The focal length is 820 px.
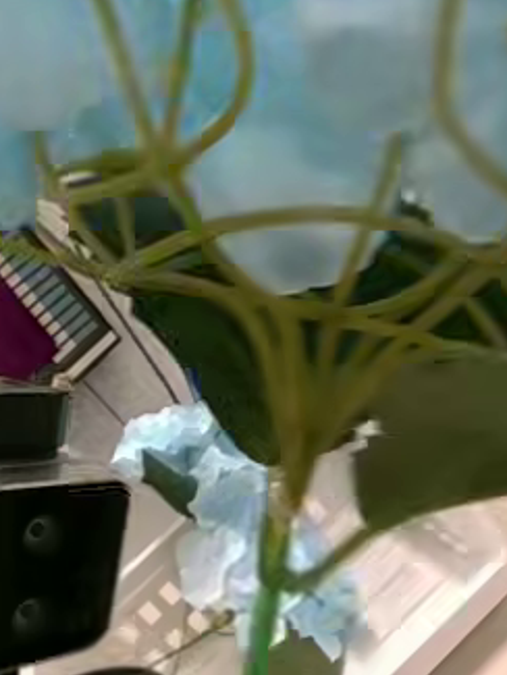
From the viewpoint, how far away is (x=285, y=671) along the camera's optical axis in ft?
1.974

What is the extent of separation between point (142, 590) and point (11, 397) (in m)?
0.604

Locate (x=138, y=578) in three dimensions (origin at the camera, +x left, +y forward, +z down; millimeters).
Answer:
(104, 735, 218)

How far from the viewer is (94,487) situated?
0.172 meters

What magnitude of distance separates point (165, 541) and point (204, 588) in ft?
0.460

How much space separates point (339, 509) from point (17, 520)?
613 millimetres

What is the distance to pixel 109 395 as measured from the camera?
1.996m

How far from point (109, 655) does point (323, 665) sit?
232mm

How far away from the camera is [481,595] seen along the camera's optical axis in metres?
0.535

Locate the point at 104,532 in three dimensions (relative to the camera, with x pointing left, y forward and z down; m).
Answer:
(0.032, 0.176, 0.042)

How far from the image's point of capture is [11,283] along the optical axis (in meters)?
1.917

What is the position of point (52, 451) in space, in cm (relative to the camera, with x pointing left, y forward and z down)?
(4.4, 18.3, 2.5)

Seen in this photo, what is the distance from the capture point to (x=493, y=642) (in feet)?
1.766

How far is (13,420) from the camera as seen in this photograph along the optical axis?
176mm

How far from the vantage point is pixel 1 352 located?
1921mm

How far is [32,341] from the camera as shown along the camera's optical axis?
1934 millimetres

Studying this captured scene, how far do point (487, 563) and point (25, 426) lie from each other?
0.445 meters
